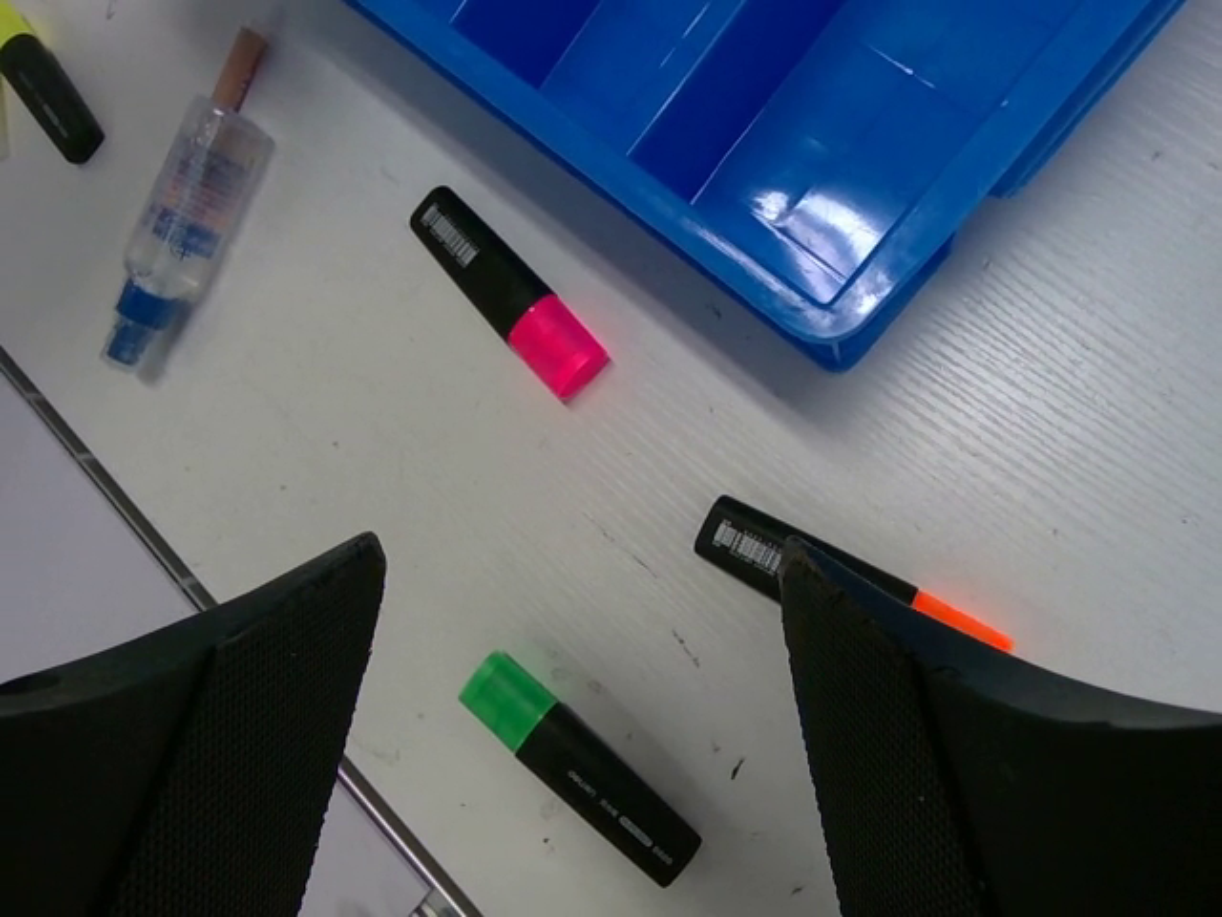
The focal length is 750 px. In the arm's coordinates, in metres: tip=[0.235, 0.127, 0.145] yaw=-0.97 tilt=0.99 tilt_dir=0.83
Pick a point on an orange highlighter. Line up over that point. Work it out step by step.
Orange highlighter: pixel (739, 539)
Spot straight below the gripper: (709, 537)
Gap right in the picture: about 0.011 m
Gap up in the picture: about 0.000 m
Picture right, in the arm's axes = (cos(yaw), sin(yaw)) = (cos(-0.97), sin(-0.97)) = (0.565, -0.825)
Picture up, in the arm's axes = (-sin(yaw), cos(yaw)) = (0.825, 0.565)
Move = gap right * picture right + gap up * picture up = 0.011 * (0.565, -0.825) + 0.000 * (0.825, 0.565) = (0.006, -0.009) m
Goal = tip + move = (0.235, 0.127) + (0.006, -0.009) = (0.241, 0.118) m
Length of the move = sqrt(0.006^2 + (-0.009)^2) = 0.011 m
Already lined up (within 0.02 m)? 0.011 < 0.02, so yes
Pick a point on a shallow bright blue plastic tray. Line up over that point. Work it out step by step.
Shallow bright blue plastic tray: pixel (812, 144)
Spot straight below the gripper: (709, 537)
Gap right in the picture: about 0.037 m
Gap up in the picture: about 0.139 m
Picture right, in the arm's axes = (cos(yaw), sin(yaw)) = (cos(-0.97), sin(-0.97)) = (0.565, -0.825)
Picture up, in the arm's axes = (-sin(yaw), cos(yaw)) = (0.825, 0.565)
Move = gap right * picture right + gap up * picture up = 0.037 * (0.565, -0.825) + 0.139 * (0.825, 0.565) = (0.136, 0.048) m
Goal = tip + move = (0.235, 0.127) + (0.136, 0.048) = (0.371, 0.175) m
Length of the move = sqrt(0.136^2 + 0.048^2) = 0.144 m
Already lined up (within 0.02 m)? 0.144 >= 0.02, so no
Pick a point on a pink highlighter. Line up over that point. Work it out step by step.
Pink highlighter: pixel (531, 319)
Spot straight below the gripper: (709, 537)
Gap right in the picture: about -0.066 m
Gap up in the picture: about 0.082 m
Picture right, in the arm's axes = (cos(yaw), sin(yaw)) = (cos(-0.97), sin(-0.97)) = (0.565, -0.825)
Picture up, in the arm's axes = (-sin(yaw), cos(yaw)) = (0.825, 0.565)
Move = gap right * picture right + gap up * picture up = -0.066 * (0.565, -0.825) + 0.082 * (0.825, 0.565) = (0.030, 0.101) m
Goal = tip + move = (0.235, 0.127) + (0.030, 0.101) = (0.265, 0.228) m
Length of the move = sqrt(0.030^2 + 0.101^2) = 0.105 m
Already lined up (within 0.02 m)? 0.105 >= 0.02, so no
